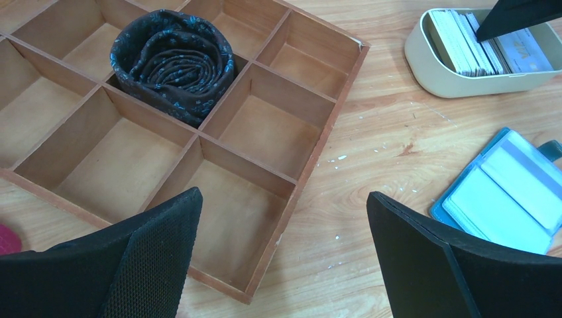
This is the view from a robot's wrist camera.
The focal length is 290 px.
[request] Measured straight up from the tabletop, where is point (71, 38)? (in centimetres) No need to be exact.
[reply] approximately 2 cm
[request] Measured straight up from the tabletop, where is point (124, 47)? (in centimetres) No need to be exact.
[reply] approximately 7 cm
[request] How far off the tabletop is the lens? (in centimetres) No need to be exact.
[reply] approximately 25 cm
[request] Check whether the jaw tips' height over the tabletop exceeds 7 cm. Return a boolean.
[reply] true
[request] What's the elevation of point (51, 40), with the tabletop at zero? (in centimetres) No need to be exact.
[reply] approximately 3 cm
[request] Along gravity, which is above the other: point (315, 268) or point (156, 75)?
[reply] point (156, 75)
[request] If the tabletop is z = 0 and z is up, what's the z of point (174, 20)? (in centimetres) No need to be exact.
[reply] approximately 7 cm
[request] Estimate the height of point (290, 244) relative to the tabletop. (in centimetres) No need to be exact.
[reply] approximately 0 cm
